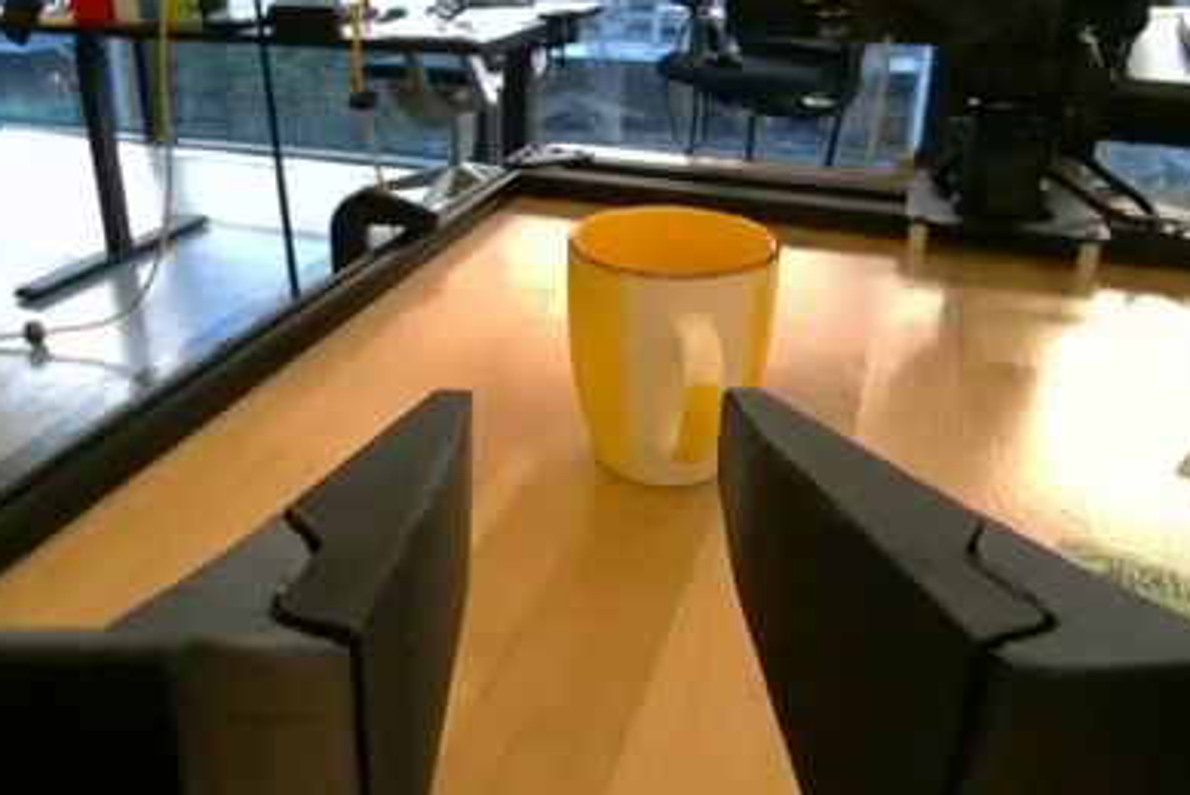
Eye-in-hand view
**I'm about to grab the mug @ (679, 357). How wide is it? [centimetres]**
7.9cm

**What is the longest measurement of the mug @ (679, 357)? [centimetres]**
12.2cm

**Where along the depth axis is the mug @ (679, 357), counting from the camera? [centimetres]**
38.3cm

